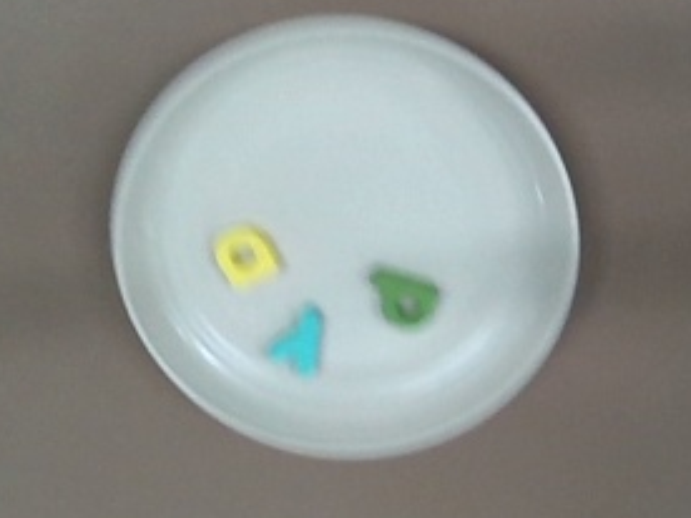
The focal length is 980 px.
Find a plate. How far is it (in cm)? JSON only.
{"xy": [350, 242], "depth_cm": 43.5}
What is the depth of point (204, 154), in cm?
41.7
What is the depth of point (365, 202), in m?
0.428
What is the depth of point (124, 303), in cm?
44.9
